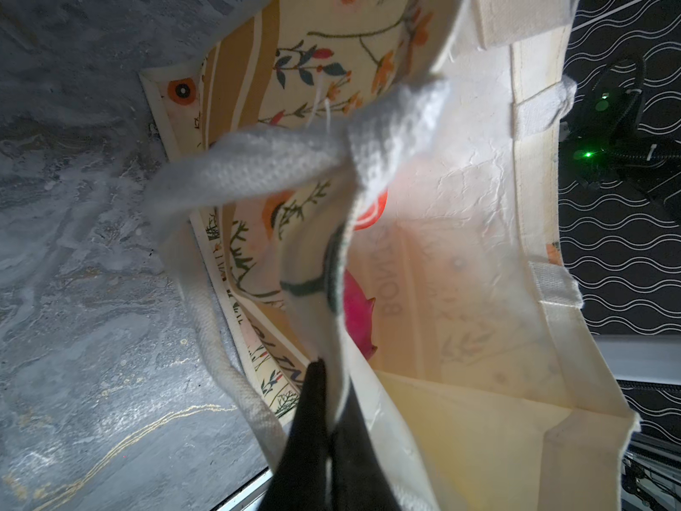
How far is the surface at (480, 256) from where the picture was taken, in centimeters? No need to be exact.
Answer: Approximately 30 cm
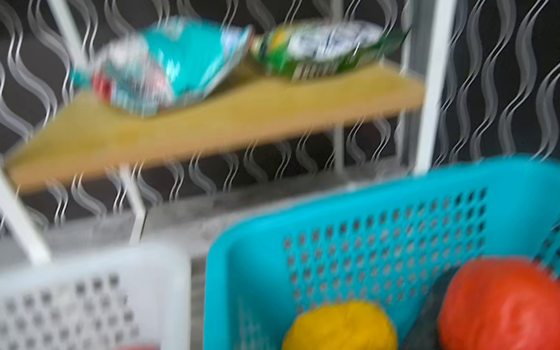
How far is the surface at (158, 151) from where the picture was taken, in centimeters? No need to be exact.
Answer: Approximately 21 cm
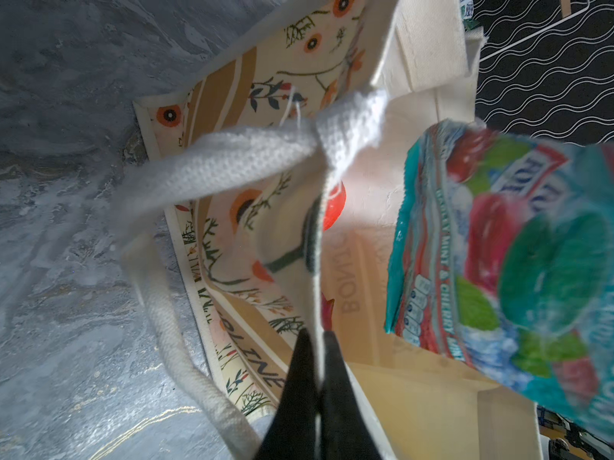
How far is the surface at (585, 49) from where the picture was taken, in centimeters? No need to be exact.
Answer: Approximately 51 cm
